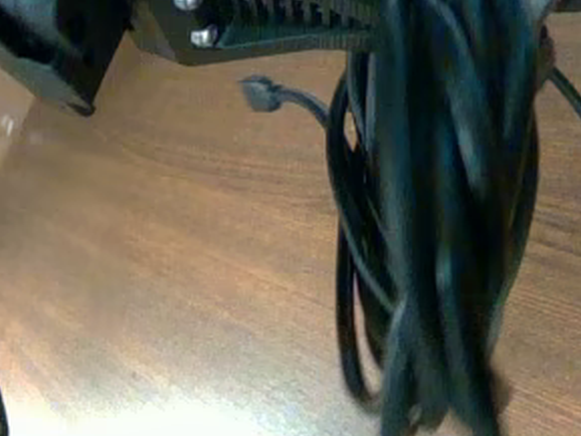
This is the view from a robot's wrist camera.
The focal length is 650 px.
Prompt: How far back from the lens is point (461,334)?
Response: Depth: 3.7 inches.

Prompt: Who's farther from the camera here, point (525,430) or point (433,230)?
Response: Point (525,430) is the farther one.

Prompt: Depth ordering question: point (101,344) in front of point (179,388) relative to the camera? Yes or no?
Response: no

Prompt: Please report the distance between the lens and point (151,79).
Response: It's roughly 29.2 inches from the lens.

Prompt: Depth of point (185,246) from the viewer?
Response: Looks like 22.9 inches.

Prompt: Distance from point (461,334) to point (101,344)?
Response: That's roughly 22.4 inches.

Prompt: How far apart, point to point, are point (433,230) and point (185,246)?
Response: 19.7 inches or so.

